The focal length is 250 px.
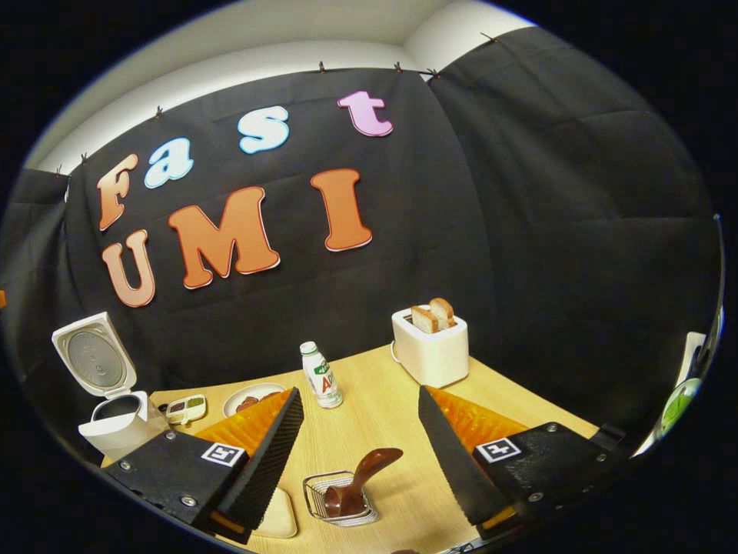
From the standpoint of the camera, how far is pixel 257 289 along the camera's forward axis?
76.4 cm

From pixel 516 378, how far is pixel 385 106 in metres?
1.421

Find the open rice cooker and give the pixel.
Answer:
(112,419)

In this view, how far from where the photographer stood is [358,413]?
1.551 feet

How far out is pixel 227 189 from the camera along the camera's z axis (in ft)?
2.271

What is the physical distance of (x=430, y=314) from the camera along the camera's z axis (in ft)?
1.679

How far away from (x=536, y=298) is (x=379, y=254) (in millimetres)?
610

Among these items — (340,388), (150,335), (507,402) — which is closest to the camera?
(507,402)

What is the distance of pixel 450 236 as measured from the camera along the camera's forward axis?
2.972 ft

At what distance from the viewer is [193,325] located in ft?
2.350

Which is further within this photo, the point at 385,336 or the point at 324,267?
the point at 385,336

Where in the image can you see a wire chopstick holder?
[357, 520]

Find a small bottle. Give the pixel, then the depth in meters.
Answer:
[321, 375], 0.480 meters

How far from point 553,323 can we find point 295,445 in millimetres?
888

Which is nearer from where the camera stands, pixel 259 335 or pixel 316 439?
pixel 316 439

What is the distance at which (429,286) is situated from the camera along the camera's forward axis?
91.3cm

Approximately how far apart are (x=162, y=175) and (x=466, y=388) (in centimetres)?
123.3

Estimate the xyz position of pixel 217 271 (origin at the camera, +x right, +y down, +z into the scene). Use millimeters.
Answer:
(-508, -21, 720)

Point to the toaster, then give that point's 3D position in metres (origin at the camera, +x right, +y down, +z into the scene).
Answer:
[431,350], at (0.127, 0.166, 0.468)

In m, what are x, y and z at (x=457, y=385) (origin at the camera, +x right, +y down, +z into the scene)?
(0.203, 0.278, 0.487)

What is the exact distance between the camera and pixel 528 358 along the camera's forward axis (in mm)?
806
